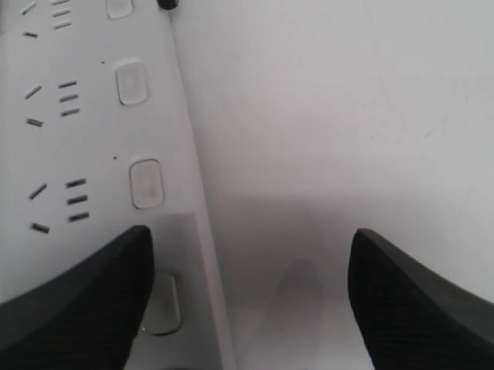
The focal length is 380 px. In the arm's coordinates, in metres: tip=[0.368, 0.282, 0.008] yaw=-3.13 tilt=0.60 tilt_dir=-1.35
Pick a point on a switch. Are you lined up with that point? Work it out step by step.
Switch: at (163, 304)
Spot straight below the gripper: (257, 272)
Offset right in the picture ≈ -0.027 m
Offset up in the picture ≈ -0.009 m
Picture right, in the arm's axes = (cos(yaw), sin(yaw)) = (cos(-3.13), sin(-3.13)) = (-1.000, -0.012)
Picture up, in the arm's axes = (-sin(yaw), cos(yaw)) = (0.012, -1.000)
Move = offset right × picture right + offset up × picture up = -0.027 × (-1.000, -0.012) + (-0.009) × (0.012, -1.000) = (0.027, 0.009) m
Goal = tip + move = (0.368, 0.282) + (0.027, 0.009) = (0.395, 0.291) m
Length of the move = √(0.027² + 0.009²) = 0.028 m
Lined up (within 0.02 m)? 0.028 ≥ 0.02, so no
